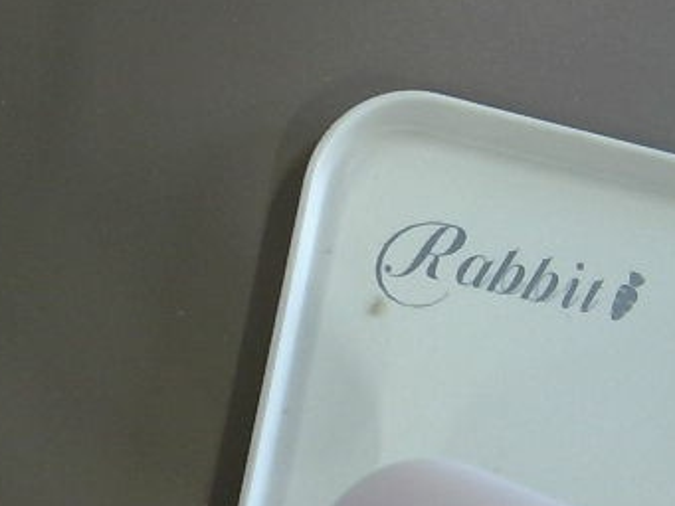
1. camera to the surface at x=99, y=493 distance pls
A: 12.6 centimetres
B: 6.2 centimetres
C: 3.0 centimetres
D: 25.6 centimetres
D
2. Work out which of the surface at x=32, y=36 and the surface at x=606, y=115 is closer to the camera.
A: the surface at x=606, y=115
B: the surface at x=32, y=36
B
3. What distance is the surface at x=246, y=338 from the camera at?
A: 7.2 centimetres
B: 27.0 centimetres
C: 3.7 centimetres
D: 13.9 centimetres
B
4. i need the depth for the surface at x=531, y=279
A: 10.1 centimetres
B: 29.4 centimetres
C: 17.2 centimetres
D: 5.9 centimetres
B
5. Under 22 centimetres from the camera, the surface at x=234, y=230?
A: No
B: Yes
A
6. I'd like the distance from the camera to the surface at x=499, y=38.
A: 29.8 centimetres
B: 16.7 centimetres
C: 95.3 centimetres
D: 53.3 centimetres
A
